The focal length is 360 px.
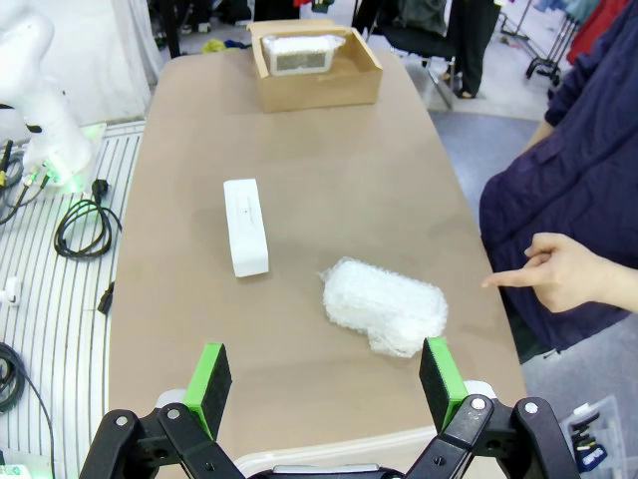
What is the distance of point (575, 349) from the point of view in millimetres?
1422

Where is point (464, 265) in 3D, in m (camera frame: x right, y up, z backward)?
(0.231, -0.028, -0.553)

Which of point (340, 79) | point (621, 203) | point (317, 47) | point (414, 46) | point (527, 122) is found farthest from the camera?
point (527, 122)

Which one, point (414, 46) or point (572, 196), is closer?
point (572, 196)

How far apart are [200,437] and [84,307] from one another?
2.191ft

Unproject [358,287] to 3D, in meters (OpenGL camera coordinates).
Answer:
(0.046, -0.047, -0.432)

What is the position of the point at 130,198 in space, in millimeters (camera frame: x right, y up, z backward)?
(-329, 87, -569)

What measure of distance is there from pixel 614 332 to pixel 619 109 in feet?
5.790

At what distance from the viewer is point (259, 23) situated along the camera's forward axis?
792mm

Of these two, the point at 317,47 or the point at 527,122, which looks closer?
the point at 317,47

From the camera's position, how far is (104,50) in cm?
139.5

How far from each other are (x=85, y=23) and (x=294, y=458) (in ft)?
6.288

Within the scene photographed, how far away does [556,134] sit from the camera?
1.592 feet

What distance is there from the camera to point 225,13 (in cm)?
248.0

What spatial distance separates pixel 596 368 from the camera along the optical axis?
137.3 centimetres

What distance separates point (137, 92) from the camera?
5.619 feet

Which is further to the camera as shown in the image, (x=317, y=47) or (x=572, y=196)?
(x=317, y=47)

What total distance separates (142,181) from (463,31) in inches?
89.15

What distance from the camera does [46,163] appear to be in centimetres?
65.7

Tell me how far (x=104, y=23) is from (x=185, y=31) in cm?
126.8

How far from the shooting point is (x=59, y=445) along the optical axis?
46.2cm

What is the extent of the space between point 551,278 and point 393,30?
207.6 cm

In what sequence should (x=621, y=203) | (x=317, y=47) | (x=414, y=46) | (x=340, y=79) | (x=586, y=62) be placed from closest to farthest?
1. (x=621, y=203)
2. (x=586, y=62)
3. (x=340, y=79)
4. (x=317, y=47)
5. (x=414, y=46)
